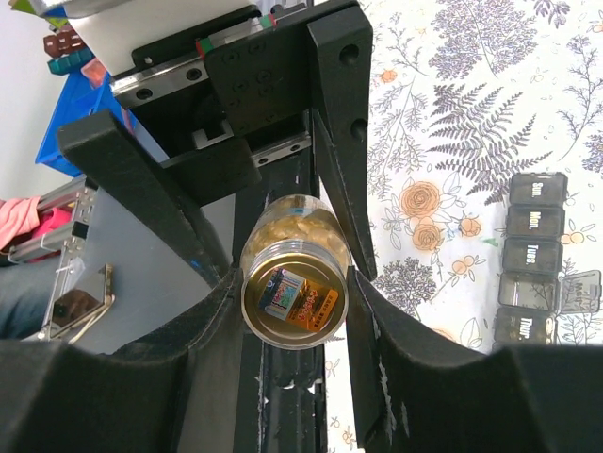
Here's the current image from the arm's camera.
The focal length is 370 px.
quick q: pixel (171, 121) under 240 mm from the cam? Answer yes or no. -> yes
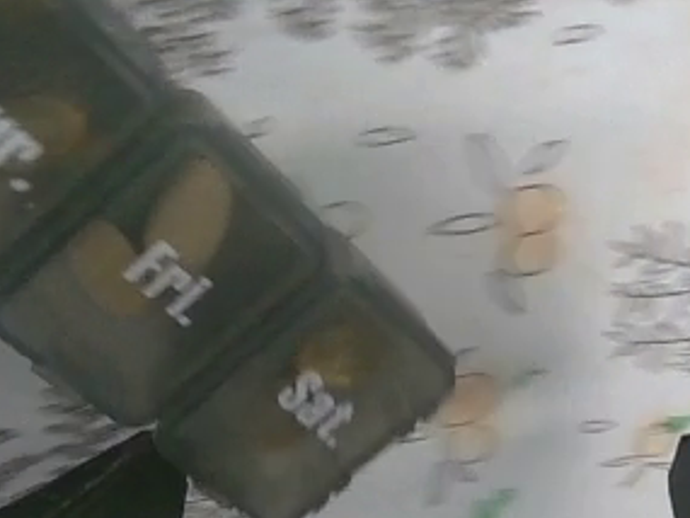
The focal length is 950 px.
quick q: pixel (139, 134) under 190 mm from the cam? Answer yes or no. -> yes
